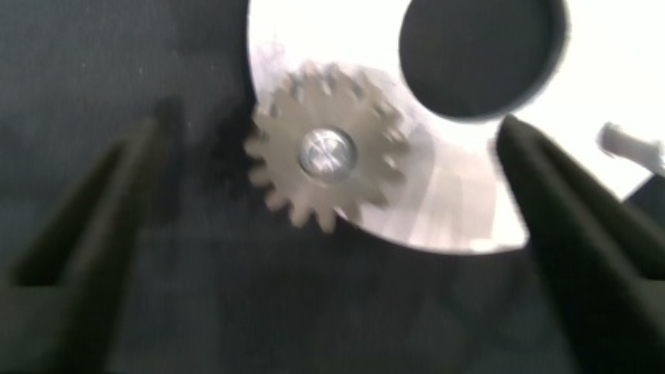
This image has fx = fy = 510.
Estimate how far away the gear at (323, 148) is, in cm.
12.8
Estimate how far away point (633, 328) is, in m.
0.08
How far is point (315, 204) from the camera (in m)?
0.13
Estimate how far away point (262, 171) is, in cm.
13.1
